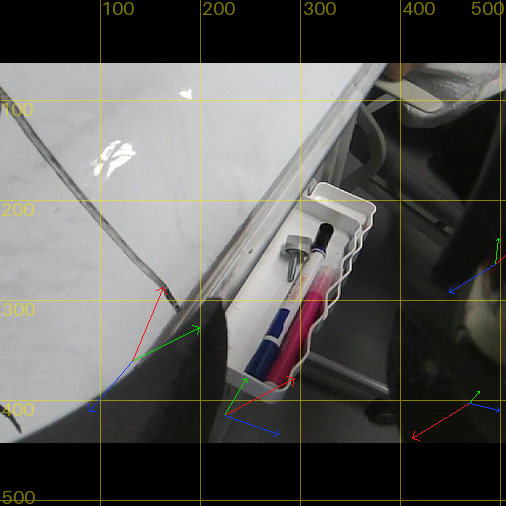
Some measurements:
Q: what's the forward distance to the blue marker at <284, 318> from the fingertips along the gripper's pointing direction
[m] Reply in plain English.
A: Approximately 0.258 metres.
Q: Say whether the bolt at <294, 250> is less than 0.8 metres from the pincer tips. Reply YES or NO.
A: YES
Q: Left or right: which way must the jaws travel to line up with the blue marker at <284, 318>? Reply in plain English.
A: I'd say left.
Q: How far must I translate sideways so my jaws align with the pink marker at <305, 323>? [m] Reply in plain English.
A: Roughly 0.003 metres to the left.
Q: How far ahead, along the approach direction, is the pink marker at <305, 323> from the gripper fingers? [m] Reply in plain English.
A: About 0.258 metres, forward only.
